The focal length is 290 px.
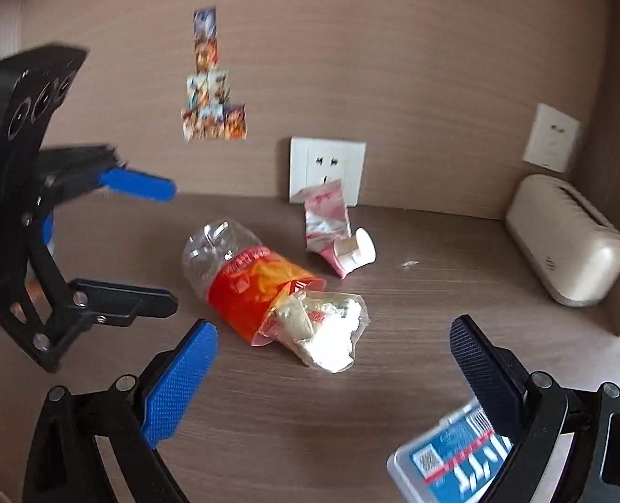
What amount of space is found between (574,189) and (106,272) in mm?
579

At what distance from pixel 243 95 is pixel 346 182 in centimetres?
16.1

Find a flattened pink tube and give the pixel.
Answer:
(334, 234)

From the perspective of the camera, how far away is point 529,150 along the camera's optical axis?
0.28 metres

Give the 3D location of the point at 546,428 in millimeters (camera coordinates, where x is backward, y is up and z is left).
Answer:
(-41, -43, -55)

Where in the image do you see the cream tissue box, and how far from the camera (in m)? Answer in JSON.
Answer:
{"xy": [565, 238], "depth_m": 0.219}

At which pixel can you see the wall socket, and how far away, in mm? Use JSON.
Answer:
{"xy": [327, 168], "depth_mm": 326}

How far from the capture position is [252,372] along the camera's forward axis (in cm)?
18.8

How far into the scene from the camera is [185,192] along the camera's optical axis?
37.4 cm

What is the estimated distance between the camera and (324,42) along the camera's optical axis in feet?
0.79

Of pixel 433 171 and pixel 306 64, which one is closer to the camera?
pixel 306 64

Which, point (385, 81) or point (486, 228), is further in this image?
point (486, 228)

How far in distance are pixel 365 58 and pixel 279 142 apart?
0.450 ft

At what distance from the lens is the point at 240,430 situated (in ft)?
0.51

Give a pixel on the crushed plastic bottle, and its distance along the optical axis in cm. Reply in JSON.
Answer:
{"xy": [260, 282], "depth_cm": 19.5}

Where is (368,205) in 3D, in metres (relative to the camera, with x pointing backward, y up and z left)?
(-0.365, 0.059, -0.075)

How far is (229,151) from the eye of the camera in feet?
1.09

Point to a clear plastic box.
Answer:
[451, 469]

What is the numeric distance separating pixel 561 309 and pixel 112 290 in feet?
1.27

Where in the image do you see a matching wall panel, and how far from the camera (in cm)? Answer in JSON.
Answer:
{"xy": [382, 51], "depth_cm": 24.1}

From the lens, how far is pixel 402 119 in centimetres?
28.7

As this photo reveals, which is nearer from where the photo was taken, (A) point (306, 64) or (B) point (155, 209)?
(A) point (306, 64)

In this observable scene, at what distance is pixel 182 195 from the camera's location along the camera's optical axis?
0.37 m
